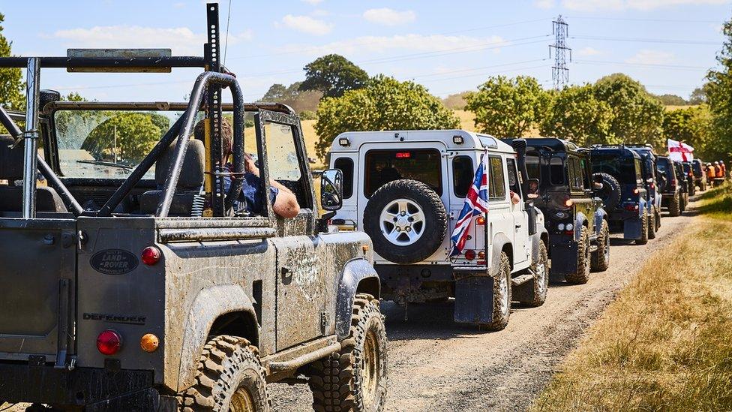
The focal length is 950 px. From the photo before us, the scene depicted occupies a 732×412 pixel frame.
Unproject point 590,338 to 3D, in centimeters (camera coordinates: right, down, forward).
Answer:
(235, 139, 994)

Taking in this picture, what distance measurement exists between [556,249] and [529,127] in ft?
170

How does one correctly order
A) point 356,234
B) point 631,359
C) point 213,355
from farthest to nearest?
1. point 631,359
2. point 356,234
3. point 213,355

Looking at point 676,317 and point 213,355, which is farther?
point 676,317

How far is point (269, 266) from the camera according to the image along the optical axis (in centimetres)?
509

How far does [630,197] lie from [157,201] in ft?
64.5

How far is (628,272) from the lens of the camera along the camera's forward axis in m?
17.1

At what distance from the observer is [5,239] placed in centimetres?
411

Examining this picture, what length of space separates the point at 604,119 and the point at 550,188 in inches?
1976

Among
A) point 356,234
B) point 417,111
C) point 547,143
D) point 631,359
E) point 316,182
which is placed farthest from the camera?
point 417,111

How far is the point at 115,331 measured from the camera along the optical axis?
398 centimetres

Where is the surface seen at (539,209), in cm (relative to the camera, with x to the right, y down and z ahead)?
(283, 5, 1549)

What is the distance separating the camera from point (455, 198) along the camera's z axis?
1057 cm

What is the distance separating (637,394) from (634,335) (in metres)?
2.51

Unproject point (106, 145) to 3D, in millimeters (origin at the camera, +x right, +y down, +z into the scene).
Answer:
(-1734, -407, 6359)

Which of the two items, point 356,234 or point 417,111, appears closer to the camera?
point 356,234

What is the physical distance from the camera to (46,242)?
4.05m

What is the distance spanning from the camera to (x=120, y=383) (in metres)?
4.00

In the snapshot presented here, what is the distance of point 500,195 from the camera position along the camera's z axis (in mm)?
11391

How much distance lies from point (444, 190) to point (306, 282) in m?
5.17

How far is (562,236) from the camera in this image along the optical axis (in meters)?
15.5

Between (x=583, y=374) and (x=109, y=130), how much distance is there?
14.2ft

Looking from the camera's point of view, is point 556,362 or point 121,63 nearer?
point 121,63
